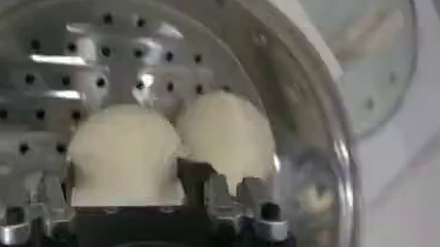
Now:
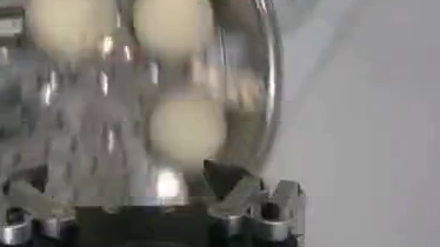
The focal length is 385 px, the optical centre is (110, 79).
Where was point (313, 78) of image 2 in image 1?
[374, 203]
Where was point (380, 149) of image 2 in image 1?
out of view
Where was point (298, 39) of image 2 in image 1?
[364, 154]
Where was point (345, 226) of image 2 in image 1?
out of view
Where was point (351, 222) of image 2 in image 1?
out of view
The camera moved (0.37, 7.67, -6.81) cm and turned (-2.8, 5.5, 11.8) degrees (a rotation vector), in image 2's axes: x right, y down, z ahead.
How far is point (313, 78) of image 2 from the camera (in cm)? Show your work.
In image 1: (374, 203)
Lens distortion: too large to triangulate
Estimated depth ≈ 65.6 cm
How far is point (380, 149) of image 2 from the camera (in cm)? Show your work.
In image 1: out of view, so can't triangulate
Estimated depth ≈ 47.7 cm
